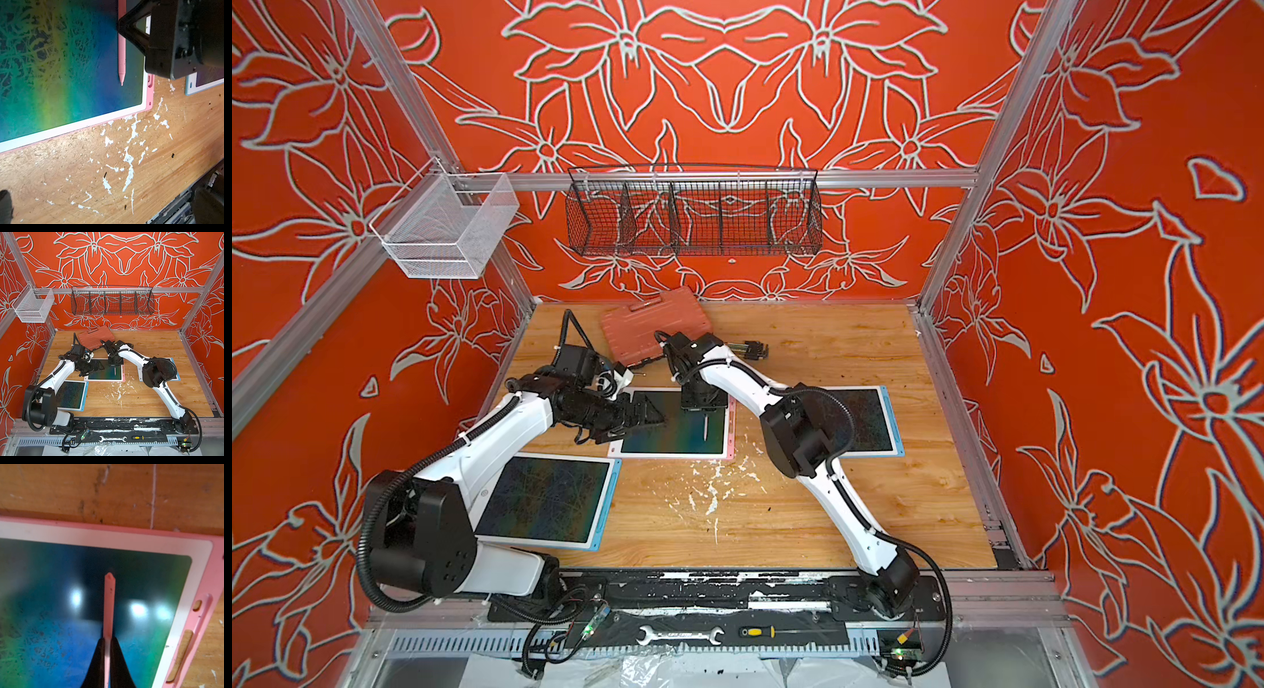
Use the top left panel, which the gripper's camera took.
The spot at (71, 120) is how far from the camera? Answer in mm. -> Looks like 201 millimeters.
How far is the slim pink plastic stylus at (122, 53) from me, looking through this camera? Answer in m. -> Approximately 0.225 meters.
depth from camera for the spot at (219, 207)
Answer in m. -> 0.084 meters or so.
